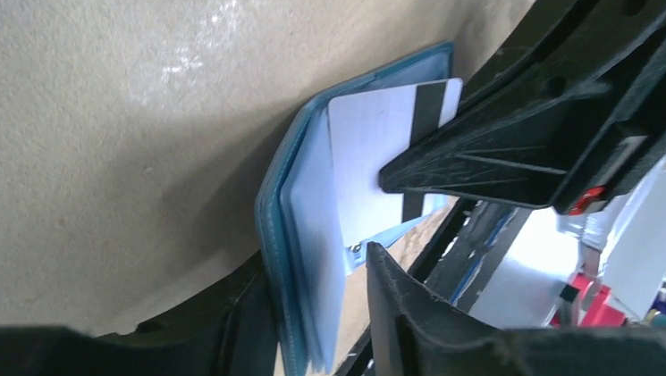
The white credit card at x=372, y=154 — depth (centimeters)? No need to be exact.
17 centimeters

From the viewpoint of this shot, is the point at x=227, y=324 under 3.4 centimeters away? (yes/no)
No

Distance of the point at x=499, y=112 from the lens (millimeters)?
149 millimeters

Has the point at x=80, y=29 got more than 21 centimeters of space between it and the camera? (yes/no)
No

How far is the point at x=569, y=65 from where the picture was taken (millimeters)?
133 millimeters

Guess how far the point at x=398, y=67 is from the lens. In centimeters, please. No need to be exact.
16 centimeters

